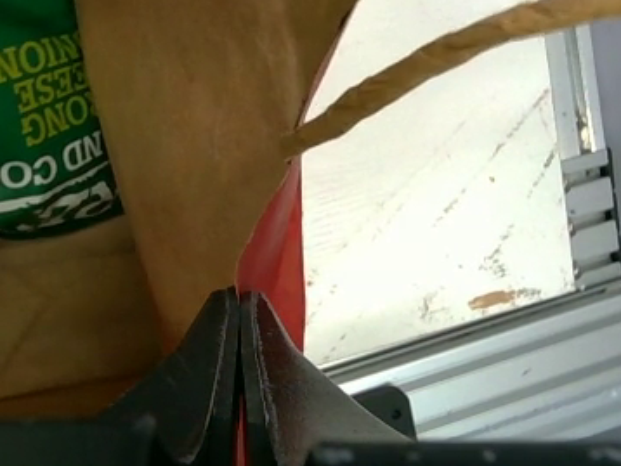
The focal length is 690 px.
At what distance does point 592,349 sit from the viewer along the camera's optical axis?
1.458ft

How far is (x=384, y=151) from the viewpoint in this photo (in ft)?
1.32

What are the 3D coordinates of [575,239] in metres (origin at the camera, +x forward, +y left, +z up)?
(0.449, -0.167, -0.004)

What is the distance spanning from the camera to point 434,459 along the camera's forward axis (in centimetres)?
3.4

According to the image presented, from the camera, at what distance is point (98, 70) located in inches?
9.56

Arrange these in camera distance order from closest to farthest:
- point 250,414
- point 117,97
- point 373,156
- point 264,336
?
1. point 250,414
2. point 264,336
3. point 117,97
4. point 373,156

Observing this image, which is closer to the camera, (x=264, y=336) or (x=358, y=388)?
(x=264, y=336)

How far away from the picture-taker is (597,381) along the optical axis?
0.45 m

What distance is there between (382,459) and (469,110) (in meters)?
0.40

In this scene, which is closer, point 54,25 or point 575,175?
point 54,25

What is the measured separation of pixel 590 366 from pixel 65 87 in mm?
358

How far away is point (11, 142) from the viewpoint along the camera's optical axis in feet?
0.83

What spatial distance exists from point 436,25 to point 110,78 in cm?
22.4

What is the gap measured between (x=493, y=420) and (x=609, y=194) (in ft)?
0.54

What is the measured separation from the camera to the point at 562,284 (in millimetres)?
447

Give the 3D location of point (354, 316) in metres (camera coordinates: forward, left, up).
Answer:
(0.414, -0.026, -0.050)

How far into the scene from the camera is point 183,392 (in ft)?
0.29

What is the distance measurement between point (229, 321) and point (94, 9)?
158 millimetres

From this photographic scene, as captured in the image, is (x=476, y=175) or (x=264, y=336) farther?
(x=476, y=175)

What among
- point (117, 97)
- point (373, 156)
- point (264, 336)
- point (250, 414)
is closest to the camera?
point (250, 414)

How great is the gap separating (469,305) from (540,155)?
0.335ft

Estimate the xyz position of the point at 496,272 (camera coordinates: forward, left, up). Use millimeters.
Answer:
(436, -115, -25)

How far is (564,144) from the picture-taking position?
1.444 ft
